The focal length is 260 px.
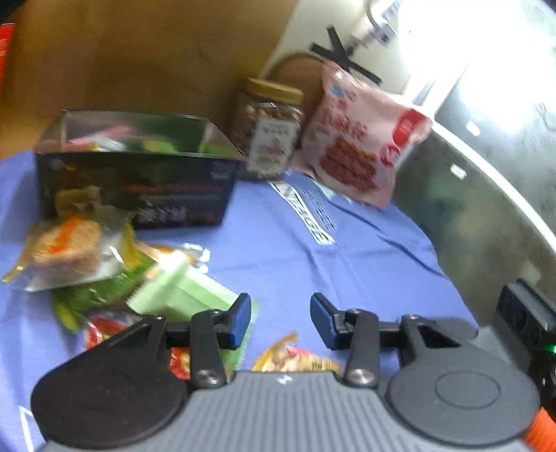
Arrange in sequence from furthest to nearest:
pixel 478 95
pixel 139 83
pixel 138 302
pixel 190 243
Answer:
pixel 478 95 > pixel 139 83 > pixel 190 243 > pixel 138 302

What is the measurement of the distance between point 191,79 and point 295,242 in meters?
0.290

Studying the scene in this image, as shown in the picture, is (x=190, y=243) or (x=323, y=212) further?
(x=323, y=212)

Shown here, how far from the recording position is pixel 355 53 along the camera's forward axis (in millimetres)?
420

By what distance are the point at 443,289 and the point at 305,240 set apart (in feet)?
1.002

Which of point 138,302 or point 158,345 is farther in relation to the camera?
point 138,302

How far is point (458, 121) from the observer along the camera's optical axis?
48.2 centimetres

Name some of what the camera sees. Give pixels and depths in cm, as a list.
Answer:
- nut jar [267, 128]: 35.1 cm
- pale green pack [181, 292]: 16.7 cm
- dark open box [135, 187]: 19.5 cm
- pink snack bag [357, 138]: 42.9 cm
- round cracker pack [66, 243]: 13.1 cm

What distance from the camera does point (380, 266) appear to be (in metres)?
0.358

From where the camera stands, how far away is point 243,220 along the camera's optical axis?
1.014 feet

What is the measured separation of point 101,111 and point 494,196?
2.412 ft

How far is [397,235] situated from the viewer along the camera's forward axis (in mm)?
459

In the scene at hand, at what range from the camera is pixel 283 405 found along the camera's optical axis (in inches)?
2.00

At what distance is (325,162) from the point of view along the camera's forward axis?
18.60 inches

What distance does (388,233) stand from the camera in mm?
444

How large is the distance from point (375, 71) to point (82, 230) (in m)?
0.625

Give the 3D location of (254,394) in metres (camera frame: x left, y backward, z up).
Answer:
(0.007, -0.055, -0.038)

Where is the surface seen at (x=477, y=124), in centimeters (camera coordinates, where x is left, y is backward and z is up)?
(-46.3, -44.6, 27.2)
